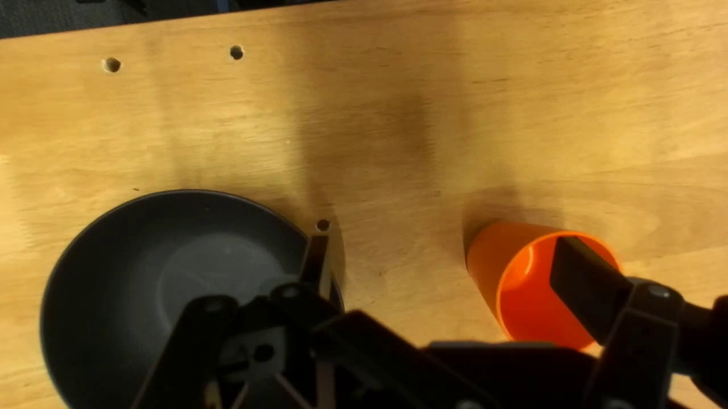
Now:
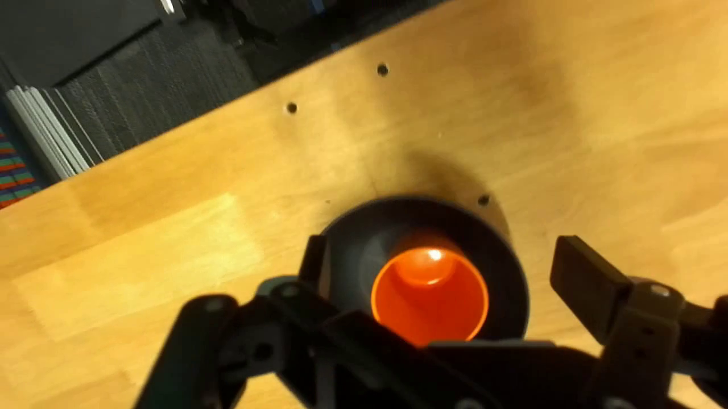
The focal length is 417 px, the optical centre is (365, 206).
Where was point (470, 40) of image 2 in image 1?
[339, 48]
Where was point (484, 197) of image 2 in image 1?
[325, 222]
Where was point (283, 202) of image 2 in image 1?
[75, 179]
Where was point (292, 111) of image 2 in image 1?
[113, 69]
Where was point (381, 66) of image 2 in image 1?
[235, 48]
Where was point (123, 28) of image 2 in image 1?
out of view
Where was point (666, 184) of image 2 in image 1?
hidden
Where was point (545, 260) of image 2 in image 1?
[377, 302]
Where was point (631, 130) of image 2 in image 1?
[477, 183]
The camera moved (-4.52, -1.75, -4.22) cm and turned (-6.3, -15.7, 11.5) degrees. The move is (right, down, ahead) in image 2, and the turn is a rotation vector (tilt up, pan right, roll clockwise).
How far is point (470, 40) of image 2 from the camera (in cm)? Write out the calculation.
In image 1: (339, 48)
Lens distortion: small
With the camera's turn undone = (339, 48) rotated by (6.3, 15.7, -11.5) degrees = (417, -12)
Parallax in x = 417 − 470 = -53 px
Pixels from centre = 417 − 365 = 52 px
Depth = (focal length × move right − pixels from centre × move ahead) / parallax = (417 × (-4.52) − 52 × (-4.22)) / (-53) = (-1884.84 − (-219.44)) / (-53) = -1665.4 / (-53) = 31.4 cm
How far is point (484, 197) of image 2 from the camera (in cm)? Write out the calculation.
In image 1: (325, 222)
Lens distortion: small
With the camera's turn undone = (325, 222) rotated by (6.3, 15.7, -11.5) degrees = (439, 172)
Parallax in x = 439 − 484 = -45 px
Pixels from centre = 439 − 365 = 74 px
Depth = (focal length × move right − pixels from centre × move ahead) / parallax = (417 × (-4.52) − 74 × (-4.22)) / (-45) = (-1884.84 − (-312.28)) / (-45) = -1572.56 / (-45) = 34.9 cm
